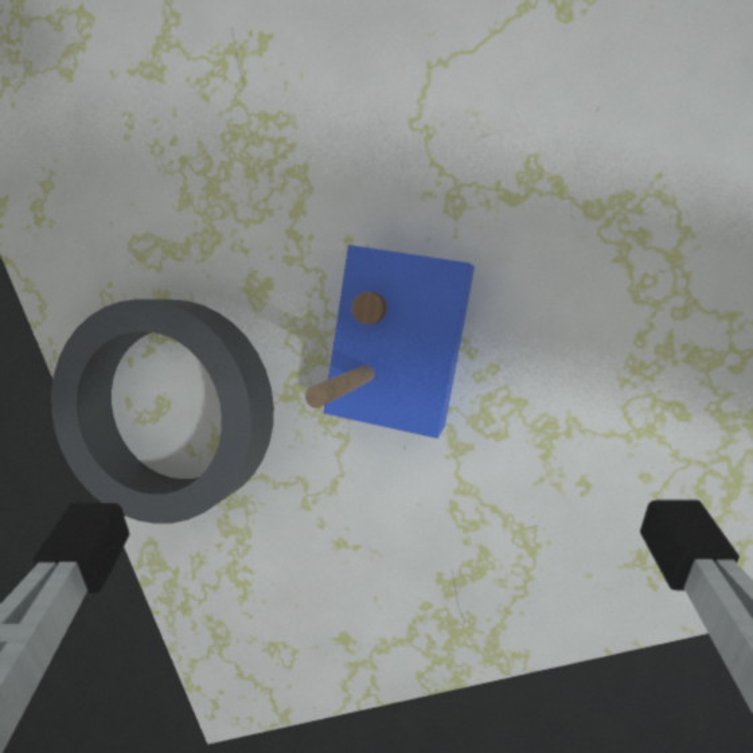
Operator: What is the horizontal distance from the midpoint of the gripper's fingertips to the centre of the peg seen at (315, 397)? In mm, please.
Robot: About 37mm.
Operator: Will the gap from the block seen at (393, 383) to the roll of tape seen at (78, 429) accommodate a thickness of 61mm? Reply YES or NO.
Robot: NO.
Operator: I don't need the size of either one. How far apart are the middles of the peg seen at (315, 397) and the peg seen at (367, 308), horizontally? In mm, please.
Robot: About 27mm.
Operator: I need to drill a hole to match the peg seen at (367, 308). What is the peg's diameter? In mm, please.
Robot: About 13mm.
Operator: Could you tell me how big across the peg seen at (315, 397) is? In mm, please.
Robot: About 7mm.
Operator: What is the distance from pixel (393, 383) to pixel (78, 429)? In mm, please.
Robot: About 155mm.
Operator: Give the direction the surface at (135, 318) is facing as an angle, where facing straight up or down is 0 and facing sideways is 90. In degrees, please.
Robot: About 0 degrees.
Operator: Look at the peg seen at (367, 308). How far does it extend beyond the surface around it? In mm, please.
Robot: About 7mm.
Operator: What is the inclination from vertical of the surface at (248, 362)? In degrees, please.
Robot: About 0 degrees.
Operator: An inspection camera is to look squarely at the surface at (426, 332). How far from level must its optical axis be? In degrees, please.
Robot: About 90 degrees.
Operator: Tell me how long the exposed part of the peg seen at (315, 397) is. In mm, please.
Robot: About 60mm.
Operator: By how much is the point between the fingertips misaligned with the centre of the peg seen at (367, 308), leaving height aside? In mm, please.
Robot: About 52mm.
